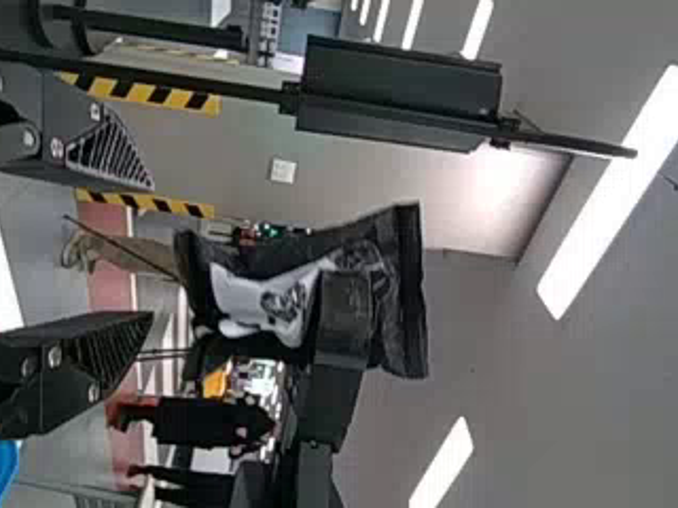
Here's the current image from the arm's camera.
What's the camera depth reading for pixel <649, 212>, in m? Approximately 2.04 meters.
Estimate the camera's range to pixel <352, 96>. Give it in m. Approximately 1.60 meters.
Compared with pixel <643, 236>, is pixel <556, 367> farther from the camera? Answer yes or no. Yes.
depth of pixel <573, 106>
Give it in m. Approximately 2.66 meters.
For my depth test, please say which of pixel <456, 26> and pixel <295, 51> is the farther object. Pixel <295, 51>.
